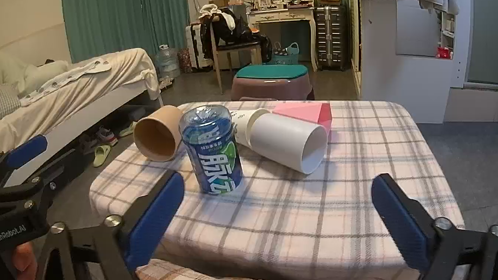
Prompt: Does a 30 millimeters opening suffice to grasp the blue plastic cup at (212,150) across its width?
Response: No

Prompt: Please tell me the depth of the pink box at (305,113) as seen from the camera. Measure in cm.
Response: Maybe 37.7 centimeters.

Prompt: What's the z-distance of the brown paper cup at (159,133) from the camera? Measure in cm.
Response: The camera is 42.5 centimeters from the brown paper cup at (159,133).

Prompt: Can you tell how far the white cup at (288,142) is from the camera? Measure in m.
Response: Depth: 0.302 meters.

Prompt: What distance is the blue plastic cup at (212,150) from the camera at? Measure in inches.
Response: About 10.5 inches from the camera.

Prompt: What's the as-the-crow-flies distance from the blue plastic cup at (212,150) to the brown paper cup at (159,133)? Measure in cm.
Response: About 22.9 centimeters apart.

